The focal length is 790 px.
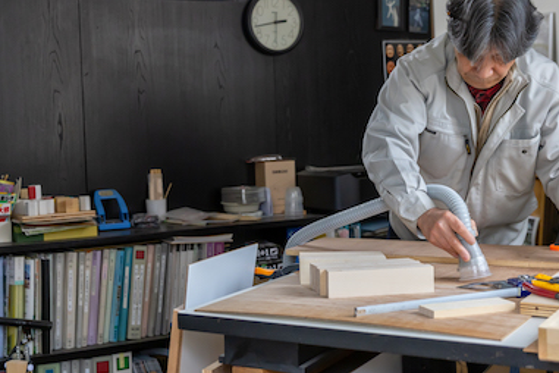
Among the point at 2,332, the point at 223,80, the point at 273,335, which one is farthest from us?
the point at 223,80

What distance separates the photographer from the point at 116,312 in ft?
9.92

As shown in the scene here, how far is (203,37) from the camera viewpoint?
11.4 ft

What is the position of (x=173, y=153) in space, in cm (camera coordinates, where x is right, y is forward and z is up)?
(-46, 344, 14)

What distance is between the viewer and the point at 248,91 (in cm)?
358

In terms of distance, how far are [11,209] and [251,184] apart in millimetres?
1087

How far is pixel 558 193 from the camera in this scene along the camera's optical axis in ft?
7.12

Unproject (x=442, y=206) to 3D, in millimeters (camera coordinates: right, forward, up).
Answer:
(416, 1996, -51)

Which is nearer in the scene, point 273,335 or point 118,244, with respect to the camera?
point 273,335

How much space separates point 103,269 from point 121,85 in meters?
0.81

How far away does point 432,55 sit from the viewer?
7.40 ft

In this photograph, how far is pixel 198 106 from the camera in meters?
3.48

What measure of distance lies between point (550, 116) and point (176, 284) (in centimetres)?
159

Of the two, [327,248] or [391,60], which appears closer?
[327,248]

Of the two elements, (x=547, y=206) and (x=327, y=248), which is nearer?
(x=327, y=248)

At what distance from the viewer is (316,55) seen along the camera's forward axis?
371 centimetres

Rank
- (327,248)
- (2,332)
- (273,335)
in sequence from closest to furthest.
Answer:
(273,335), (327,248), (2,332)

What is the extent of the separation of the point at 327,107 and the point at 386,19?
54 cm

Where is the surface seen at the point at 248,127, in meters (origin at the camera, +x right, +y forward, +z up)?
(-0.14, 3.59, 0.27)

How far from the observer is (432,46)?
229 centimetres

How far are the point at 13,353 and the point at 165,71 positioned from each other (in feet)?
4.30

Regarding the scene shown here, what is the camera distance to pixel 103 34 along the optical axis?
10.8 ft

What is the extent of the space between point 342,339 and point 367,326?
0.05 metres
